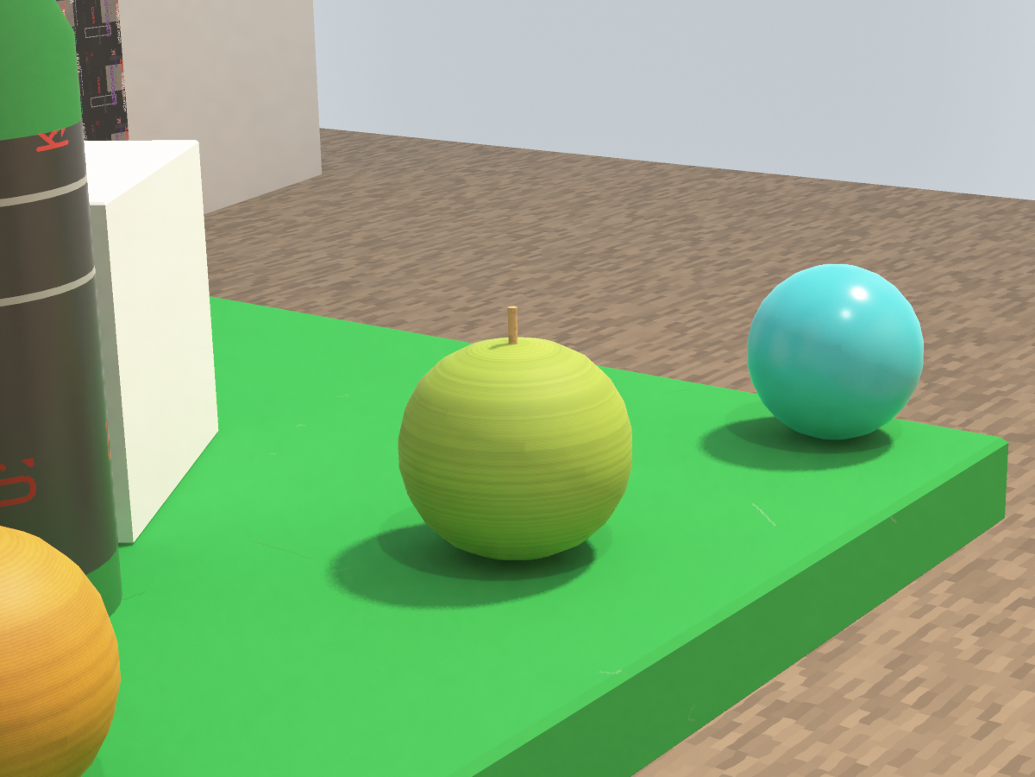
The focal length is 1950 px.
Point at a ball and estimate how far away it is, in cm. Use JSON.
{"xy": [835, 351], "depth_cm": 60.5}
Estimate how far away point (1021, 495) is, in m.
2.854
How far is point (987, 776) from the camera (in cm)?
203.2
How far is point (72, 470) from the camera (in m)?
0.487
